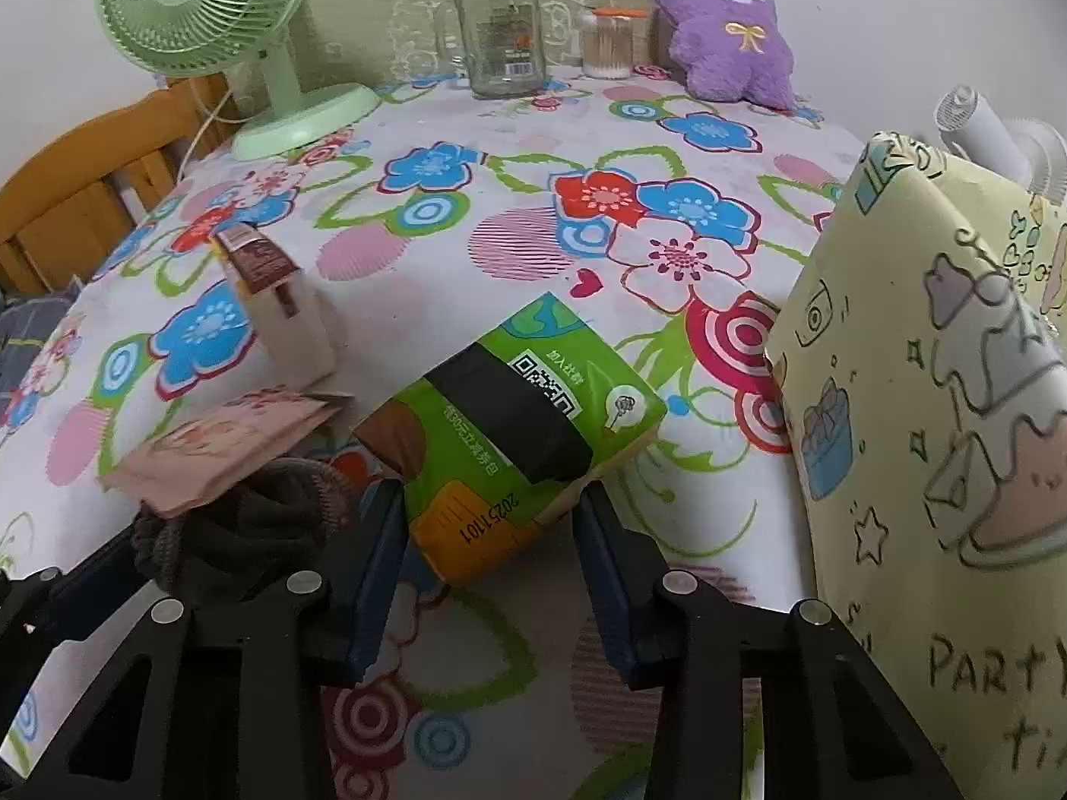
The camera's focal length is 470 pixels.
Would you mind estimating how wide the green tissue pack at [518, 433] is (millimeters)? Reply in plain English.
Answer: The estimated width of the green tissue pack at [518, 433] is 65 millimeters.
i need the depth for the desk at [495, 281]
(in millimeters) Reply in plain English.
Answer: The desk at [495, 281] sits 204 millimeters from the camera.
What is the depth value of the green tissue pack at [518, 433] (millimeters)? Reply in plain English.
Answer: Measured from the camera, the green tissue pack at [518, 433] is 110 millimeters away.
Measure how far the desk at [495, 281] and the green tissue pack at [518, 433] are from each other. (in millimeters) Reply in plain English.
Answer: The distance separating the desk at [495, 281] and the green tissue pack at [518, 433] is roughly 109 millimeters.
